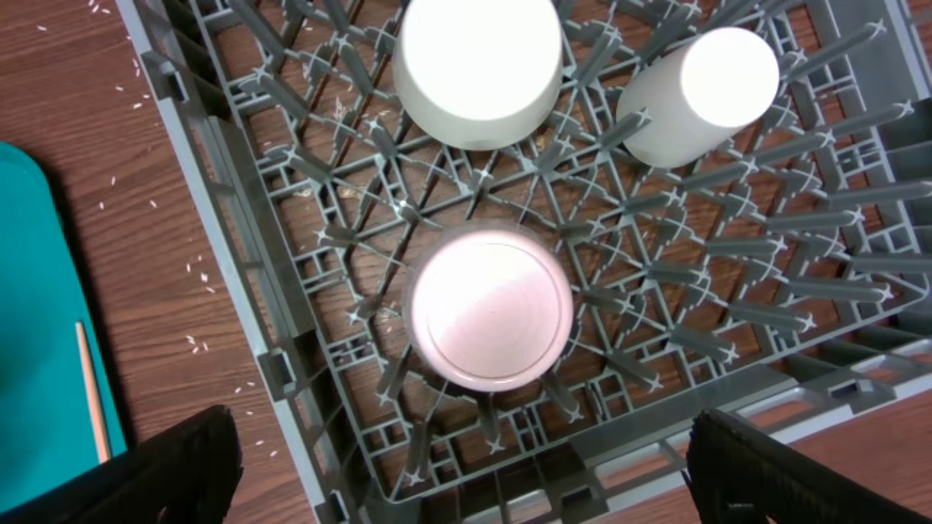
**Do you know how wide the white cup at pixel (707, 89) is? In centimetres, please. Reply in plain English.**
It's about 5.8 centimetres across.

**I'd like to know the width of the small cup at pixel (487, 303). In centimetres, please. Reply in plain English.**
Maybe 10.1 centimetres.

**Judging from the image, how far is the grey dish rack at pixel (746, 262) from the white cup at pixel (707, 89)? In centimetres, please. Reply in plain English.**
Just about 17.4 centimetres.

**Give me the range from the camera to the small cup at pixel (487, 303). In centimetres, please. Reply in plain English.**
It's about 28.3 centimetres away.

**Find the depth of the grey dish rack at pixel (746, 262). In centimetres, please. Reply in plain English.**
It's 37.3 centimetres away.

